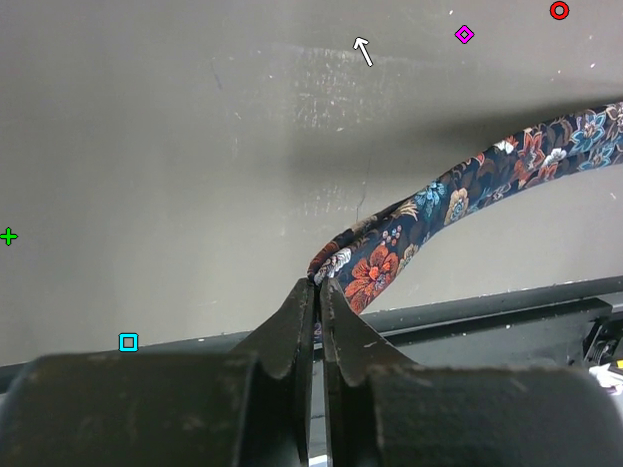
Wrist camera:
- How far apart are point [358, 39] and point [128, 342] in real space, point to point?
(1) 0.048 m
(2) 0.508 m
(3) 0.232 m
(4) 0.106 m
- (3) 0.232 m
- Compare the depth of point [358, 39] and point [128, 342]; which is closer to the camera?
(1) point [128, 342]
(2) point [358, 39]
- (2) point [358, 39]
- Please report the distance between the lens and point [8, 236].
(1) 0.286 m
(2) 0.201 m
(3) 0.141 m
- (2) 0.201 m
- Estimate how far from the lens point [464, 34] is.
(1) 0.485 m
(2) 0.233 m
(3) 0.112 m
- (2) 0.233 m
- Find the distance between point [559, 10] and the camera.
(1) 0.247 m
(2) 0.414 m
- (1) 0.247 m
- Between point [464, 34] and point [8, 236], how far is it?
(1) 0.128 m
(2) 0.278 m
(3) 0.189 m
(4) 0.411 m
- (2) 0.278 m
